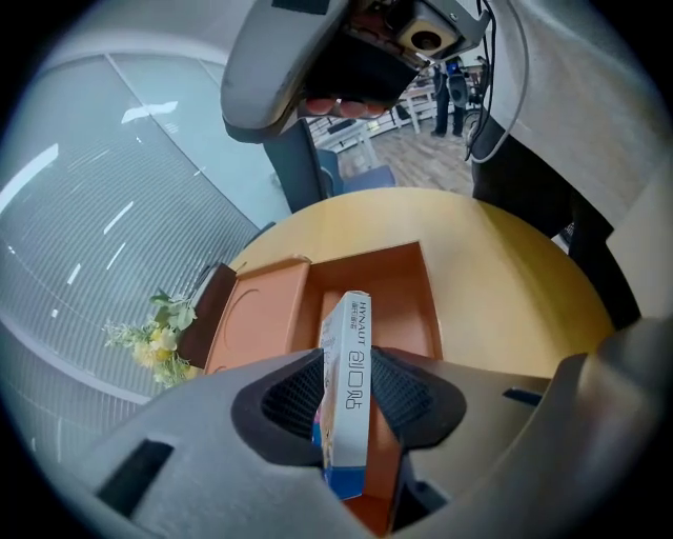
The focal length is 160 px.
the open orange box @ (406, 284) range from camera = 0.171 metres
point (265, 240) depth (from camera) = 0.456 metres
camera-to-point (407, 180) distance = 1.451 metres
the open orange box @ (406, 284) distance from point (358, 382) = 0.119 metres
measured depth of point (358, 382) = 0.086 metres
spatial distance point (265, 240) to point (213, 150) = 0.981 metres
